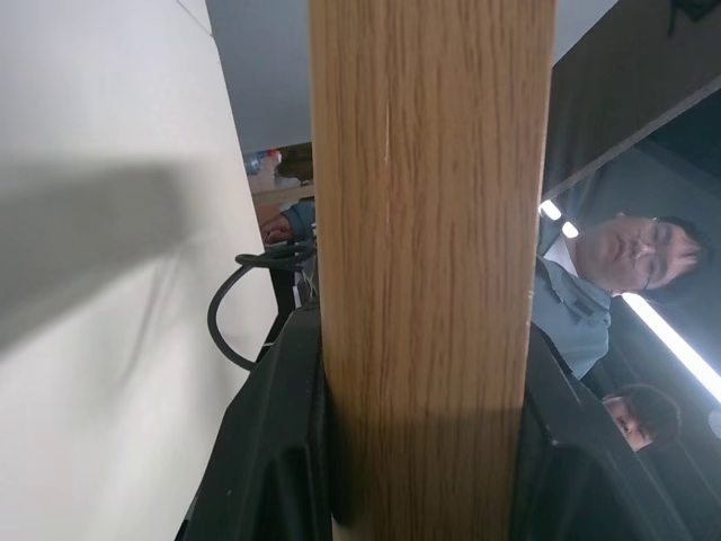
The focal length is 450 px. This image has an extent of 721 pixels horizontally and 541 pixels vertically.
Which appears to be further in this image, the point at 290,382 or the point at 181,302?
the point at 181,302

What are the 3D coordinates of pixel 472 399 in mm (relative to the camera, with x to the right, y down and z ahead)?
(15, 17, 61)

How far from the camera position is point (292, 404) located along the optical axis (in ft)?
0.202

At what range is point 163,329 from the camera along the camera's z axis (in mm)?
282

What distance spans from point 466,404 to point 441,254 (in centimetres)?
2.1

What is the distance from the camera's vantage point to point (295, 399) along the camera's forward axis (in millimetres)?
62

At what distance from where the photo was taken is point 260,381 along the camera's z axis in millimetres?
68

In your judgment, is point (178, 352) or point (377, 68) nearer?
point (377, 68)

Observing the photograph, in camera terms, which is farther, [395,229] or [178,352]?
[178,352]

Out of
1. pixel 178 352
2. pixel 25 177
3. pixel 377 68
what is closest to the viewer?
pixel 377 68

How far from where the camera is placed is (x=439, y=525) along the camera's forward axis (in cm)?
6.4

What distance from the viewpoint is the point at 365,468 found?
6.3 cm

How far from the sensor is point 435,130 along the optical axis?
56 millimetres

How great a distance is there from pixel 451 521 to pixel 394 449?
0.048 feet

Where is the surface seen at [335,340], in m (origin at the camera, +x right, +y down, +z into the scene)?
(-0.003, 0.010, 0.062)

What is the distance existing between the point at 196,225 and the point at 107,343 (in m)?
0.169

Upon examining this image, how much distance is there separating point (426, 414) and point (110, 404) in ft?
0.666

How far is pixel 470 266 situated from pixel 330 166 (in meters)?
0.023

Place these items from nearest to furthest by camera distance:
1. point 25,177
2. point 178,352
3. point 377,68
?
1. point 377,68
2. point 25,177
3. point 178,352

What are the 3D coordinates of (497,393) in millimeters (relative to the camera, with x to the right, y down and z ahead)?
(19, 17, 61)

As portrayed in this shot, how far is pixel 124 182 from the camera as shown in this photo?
0.260m

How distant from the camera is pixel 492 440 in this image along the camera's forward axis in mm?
62

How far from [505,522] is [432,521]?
0.011m
